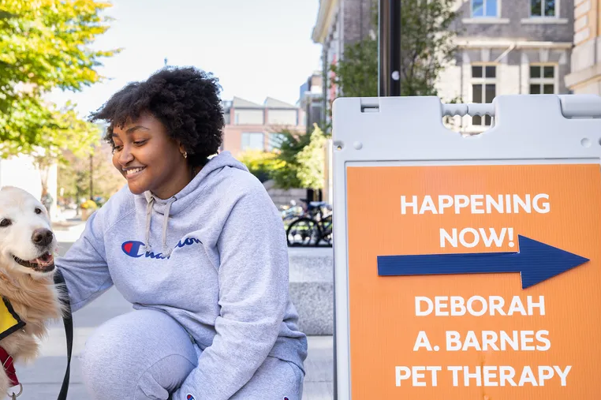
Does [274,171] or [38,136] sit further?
[274,171]

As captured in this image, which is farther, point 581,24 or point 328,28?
point 328,28

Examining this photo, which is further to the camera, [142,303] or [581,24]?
[581,24]

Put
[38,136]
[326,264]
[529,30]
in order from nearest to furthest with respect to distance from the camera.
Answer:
[326,264]
[38,136]
[529,30]

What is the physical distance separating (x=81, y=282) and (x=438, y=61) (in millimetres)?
22157

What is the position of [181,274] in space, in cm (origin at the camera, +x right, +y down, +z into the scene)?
(-44, 28, 259)

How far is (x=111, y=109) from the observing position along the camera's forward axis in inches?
105

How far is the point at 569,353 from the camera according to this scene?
230cm

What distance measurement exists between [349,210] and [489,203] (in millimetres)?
464

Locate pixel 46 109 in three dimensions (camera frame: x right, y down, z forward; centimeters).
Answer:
(-709, -252, 1968)

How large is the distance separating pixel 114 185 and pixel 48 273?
70.0 m

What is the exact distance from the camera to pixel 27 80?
60.9 ft

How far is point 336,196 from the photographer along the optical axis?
2.44 metres

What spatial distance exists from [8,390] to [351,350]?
1222 mm

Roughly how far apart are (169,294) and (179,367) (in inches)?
11.7

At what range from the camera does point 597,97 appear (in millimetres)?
2469

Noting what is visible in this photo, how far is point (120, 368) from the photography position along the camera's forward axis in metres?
2.33

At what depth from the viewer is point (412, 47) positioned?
22281mm

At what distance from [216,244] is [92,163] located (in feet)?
204

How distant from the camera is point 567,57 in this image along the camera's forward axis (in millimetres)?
32732

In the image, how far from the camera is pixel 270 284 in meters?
2.39

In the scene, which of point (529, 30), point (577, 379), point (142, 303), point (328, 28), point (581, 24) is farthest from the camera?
point (328, 28)

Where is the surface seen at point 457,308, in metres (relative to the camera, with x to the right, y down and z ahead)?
(0.52, 0.36, 2.34)
